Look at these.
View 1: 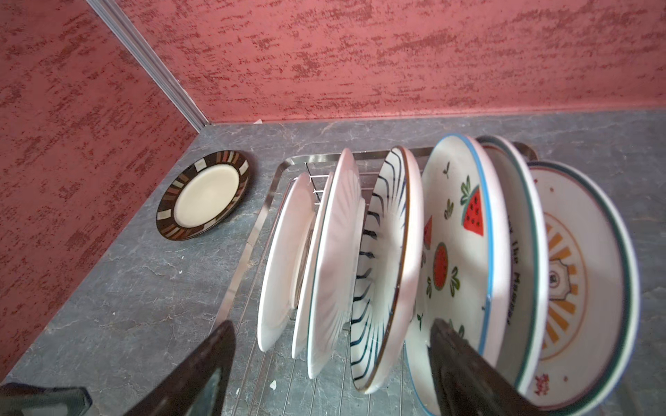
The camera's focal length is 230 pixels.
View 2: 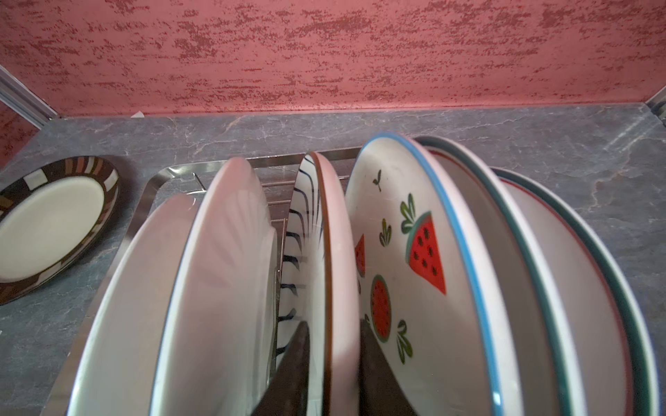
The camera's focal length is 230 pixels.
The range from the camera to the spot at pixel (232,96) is 45.7 cm.
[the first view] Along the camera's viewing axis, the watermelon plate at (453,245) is 18.8 cm out.
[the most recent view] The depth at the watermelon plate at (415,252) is 11.8 cm.
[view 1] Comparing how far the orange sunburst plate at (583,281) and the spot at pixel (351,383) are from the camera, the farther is the spot at pixel (351,383).
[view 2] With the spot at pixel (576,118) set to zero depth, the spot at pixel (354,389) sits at -29.8 cm.
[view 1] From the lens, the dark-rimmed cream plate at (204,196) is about 52.0 cm away.
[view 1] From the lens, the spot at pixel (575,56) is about 34.6 cm away.
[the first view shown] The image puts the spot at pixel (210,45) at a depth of 53.1 cm.
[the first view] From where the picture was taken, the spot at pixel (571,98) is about 39.0 cm away.
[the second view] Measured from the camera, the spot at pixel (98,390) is 9.2 cm away.
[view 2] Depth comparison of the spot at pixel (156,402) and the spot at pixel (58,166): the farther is the spot at pixel (58,166).
